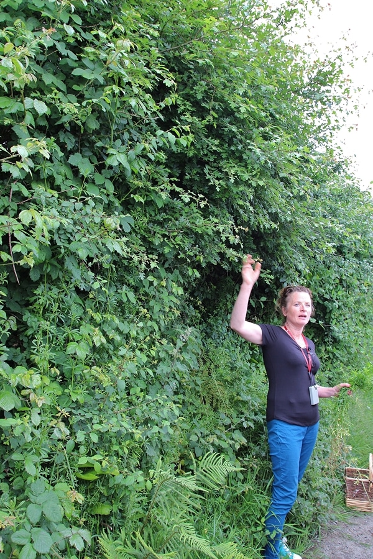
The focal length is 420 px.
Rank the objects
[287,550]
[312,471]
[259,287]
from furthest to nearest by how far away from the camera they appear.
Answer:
[259,287]
[312,471]
[287,550]

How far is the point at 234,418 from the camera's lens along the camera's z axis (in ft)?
12.0

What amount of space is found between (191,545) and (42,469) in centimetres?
95

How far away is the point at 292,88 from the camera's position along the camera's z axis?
15.2 ft

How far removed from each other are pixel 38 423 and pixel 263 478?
228cm

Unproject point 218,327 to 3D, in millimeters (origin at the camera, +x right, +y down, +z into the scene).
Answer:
(350, 527, 4570)

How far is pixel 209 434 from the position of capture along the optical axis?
3486 mm

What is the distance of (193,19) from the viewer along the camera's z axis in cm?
329

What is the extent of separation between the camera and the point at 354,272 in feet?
21.2

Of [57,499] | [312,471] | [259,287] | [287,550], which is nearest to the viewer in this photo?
[57,499]

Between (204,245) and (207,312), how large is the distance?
4.08 ft

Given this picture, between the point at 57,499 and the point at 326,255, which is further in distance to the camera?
the point at 326,255

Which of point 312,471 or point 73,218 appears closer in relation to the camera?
point 73,218

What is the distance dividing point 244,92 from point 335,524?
158 inches

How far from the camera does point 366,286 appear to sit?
7.16m

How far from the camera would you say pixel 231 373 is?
408 centimetres

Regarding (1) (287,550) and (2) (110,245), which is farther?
(1) (287,550)

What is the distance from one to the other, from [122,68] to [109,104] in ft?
0.85

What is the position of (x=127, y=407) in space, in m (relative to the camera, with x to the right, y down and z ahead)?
(-0.39, 0.86, 2.80)

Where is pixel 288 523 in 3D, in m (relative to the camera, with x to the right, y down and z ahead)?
(0.85, 2.03, 3.46)

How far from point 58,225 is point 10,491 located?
1.43 meters

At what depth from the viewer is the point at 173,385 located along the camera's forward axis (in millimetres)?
3297

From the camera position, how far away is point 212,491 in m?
3.20
